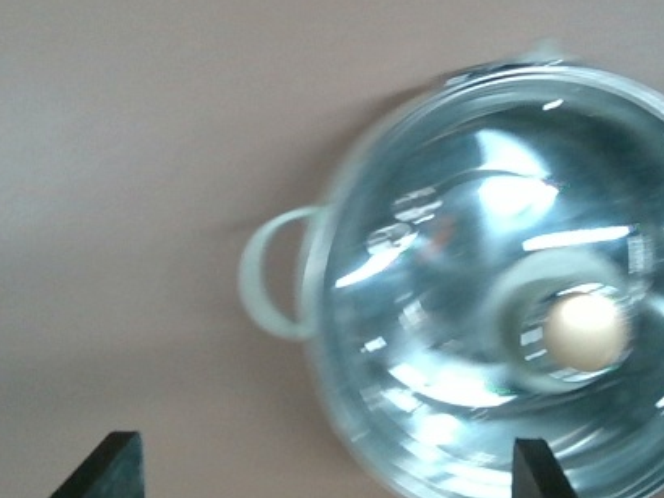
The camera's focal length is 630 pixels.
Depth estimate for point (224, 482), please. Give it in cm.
Maybe 47.7 cm.
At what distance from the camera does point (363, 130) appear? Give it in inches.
Approximately 17.5 in.
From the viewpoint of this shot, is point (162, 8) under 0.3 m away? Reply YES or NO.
NO
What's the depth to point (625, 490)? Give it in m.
Roughly 0.347 m.
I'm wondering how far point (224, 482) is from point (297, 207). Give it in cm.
About 21.3 cm apart.
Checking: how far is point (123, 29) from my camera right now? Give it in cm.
43.6 cm from the camera.
